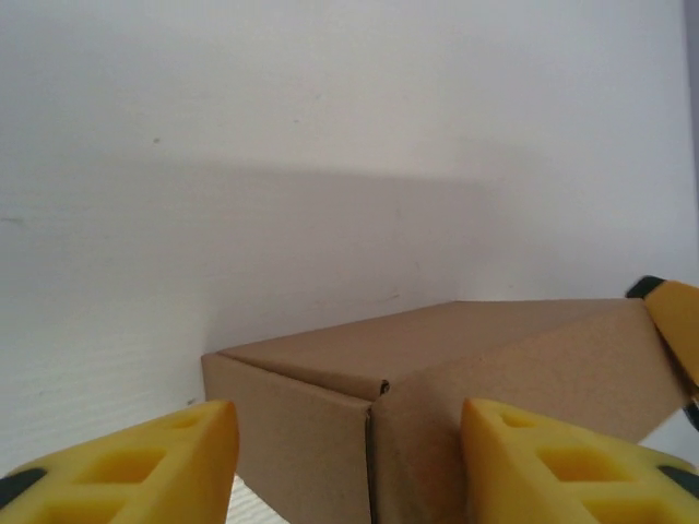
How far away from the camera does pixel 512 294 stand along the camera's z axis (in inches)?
11.12

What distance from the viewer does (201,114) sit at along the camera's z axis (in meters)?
0.17

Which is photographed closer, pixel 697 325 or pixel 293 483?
pixel 293 483

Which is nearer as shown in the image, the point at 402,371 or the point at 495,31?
the point at 402,371

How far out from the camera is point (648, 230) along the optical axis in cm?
42.3

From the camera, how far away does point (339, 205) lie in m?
0.20

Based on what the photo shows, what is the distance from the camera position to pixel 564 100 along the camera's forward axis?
1.088 ft

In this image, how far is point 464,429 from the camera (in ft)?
0.29

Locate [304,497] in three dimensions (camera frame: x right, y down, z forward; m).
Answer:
(-0.010, 0.059, 0.106)

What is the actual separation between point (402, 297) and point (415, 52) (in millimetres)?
135

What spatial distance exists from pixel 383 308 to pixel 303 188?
0.07 meters

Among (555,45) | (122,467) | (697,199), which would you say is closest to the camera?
(122,467)

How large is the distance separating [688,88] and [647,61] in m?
0.13

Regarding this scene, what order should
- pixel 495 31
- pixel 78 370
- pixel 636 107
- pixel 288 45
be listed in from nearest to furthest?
pixel 78 370 < pixel 288 45 < pixel 495 31 < pixel 636 107

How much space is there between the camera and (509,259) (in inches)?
11.10

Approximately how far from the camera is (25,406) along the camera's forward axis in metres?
0.13

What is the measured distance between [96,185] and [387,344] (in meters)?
0.11

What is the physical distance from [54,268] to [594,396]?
168mm

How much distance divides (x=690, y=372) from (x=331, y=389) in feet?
0.43

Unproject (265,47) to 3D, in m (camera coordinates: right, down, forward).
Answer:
(-0.034, -0.092, 0.183)

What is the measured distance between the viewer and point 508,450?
0.229ft

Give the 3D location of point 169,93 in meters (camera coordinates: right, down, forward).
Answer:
(-0.066, -0.063, 0.159)
